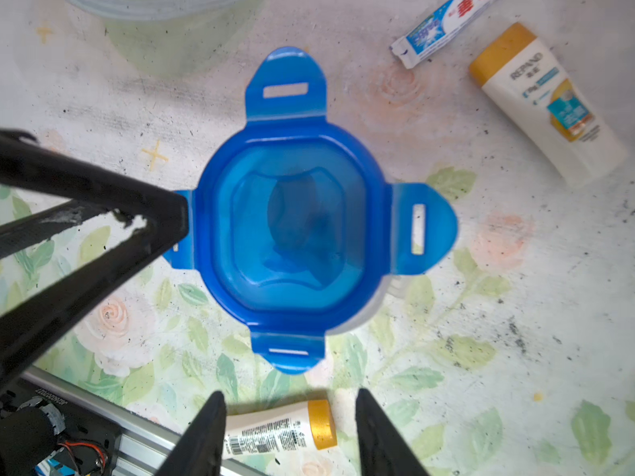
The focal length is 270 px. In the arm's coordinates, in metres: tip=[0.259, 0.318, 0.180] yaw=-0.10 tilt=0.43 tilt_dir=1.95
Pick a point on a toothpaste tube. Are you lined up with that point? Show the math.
Toothpaste tube: pixel (441, 29)
Going straight down, the gripper lands at: (302, 364)
Gap right in the picture ~ 0.088 m
Gap up in the picture ~ 0.205 m
Picture right, in the arm's axes = (cos(yaw), sin(yaw)) = (cos(-0.10), sin(-0.10)) = (0.995, -0.100)
Picture up, in the arm's axes = (-sin(yaw), cos(yaw)) = (0.100, 0.995)
Move = gap right * picture right + gap up * picture up = 0.088 * (0.995, -0.100) + 0.205 * (0.100, 0.995) = (0.108, 0.195) m
Target = tip + move = (0.259, 0.318) + (0.108, 0.195) = (0.367, 0.513) m
Length of the move = sqrt(0.108**2 + 0.195**2) = 0.223 m
Lined up (within 0.02 m)? 0.223 >= 0.02, so no
